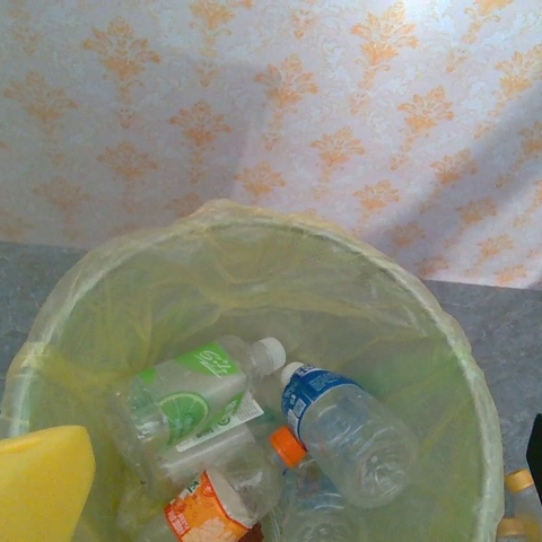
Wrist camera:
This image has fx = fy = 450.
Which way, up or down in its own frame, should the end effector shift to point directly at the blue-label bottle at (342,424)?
down
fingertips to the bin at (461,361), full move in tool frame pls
9.9cm right, 10.5cm down and 16.5cm forward
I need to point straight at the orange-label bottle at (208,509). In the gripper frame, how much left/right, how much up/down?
7.4cm left and 23.3cm down
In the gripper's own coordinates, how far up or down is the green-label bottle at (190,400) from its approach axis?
16.0cm down
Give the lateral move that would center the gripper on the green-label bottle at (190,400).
8.9cm left
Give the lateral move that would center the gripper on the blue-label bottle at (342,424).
2.5cm right
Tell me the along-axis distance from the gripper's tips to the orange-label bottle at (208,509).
about 15.0cm
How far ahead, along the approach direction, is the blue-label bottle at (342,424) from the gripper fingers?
about 17.5cm
